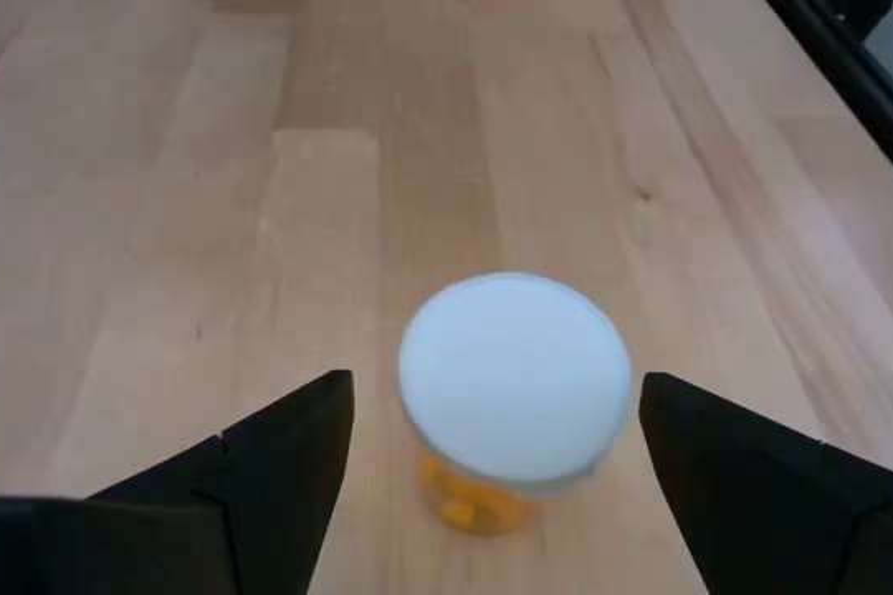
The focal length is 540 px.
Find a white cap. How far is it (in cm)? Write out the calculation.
Location: (515, 364)
Endpoints: (403, 343), (625, 414)
Apparent span = sqrt((625 - 403)^2 + (414 - 343)^2) = 233 px
Physical span ≈ 4.4 cm
Distance = focal length * physical span / apparent span = 540 * 4.4 / 233 = 10.2 cm
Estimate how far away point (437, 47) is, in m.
0.28
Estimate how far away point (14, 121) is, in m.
0.24
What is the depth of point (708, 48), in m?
0.29
